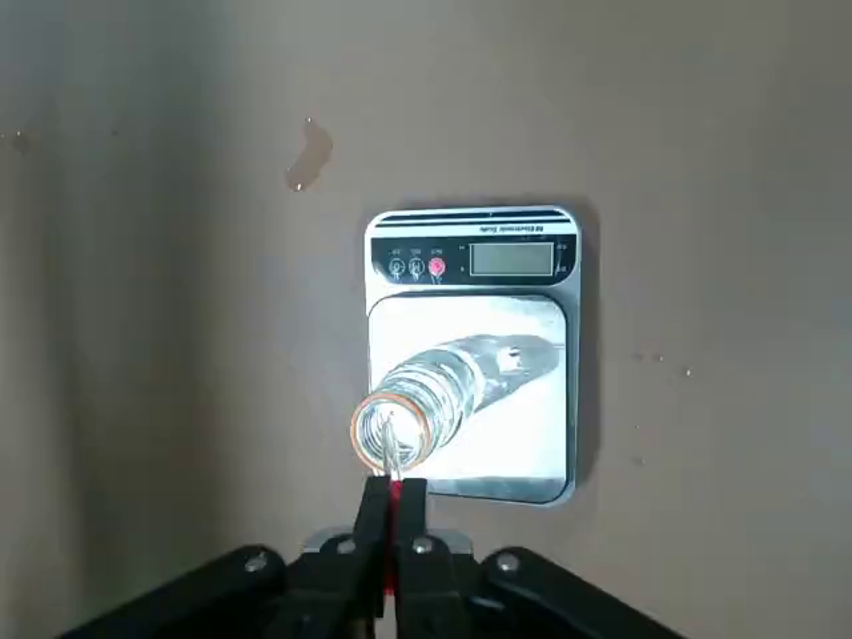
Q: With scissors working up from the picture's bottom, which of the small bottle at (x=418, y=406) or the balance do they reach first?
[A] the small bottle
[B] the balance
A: [A] the small bottle
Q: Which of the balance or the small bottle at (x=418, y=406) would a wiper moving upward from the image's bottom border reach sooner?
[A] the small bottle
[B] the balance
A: [A] the small bottle
